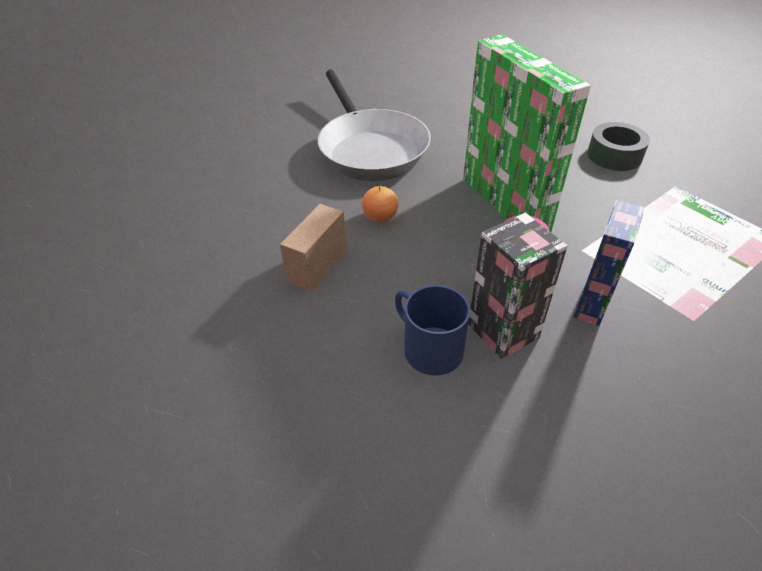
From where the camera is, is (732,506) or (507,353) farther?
(507,353)

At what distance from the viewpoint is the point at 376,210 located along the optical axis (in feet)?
3.20

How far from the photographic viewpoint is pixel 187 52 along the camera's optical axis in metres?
1.57

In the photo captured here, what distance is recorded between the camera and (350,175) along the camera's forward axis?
111.2cm

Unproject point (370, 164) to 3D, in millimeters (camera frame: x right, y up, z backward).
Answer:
(-23, 257, -1144)

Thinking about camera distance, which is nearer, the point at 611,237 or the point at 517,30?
the point at 611,237

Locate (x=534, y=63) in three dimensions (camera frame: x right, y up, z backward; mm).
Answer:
(239, 345, -836)

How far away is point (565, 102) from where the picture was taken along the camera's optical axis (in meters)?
0.78

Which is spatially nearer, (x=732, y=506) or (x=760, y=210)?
(x=732, y=506)

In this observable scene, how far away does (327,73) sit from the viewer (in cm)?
130.1

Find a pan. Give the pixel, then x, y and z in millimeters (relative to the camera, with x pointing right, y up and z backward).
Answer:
[372,140], at (-19, 327, -1211)

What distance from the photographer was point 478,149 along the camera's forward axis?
101.4 cm

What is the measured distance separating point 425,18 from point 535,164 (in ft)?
3.50

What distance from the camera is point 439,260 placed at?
941 mm

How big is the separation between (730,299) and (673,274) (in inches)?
3.54

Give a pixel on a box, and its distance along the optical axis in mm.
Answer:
[514, 283], 684 mm

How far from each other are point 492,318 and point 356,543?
34.5 cm

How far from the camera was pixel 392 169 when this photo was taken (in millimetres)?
1076

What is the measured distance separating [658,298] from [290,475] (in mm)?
631
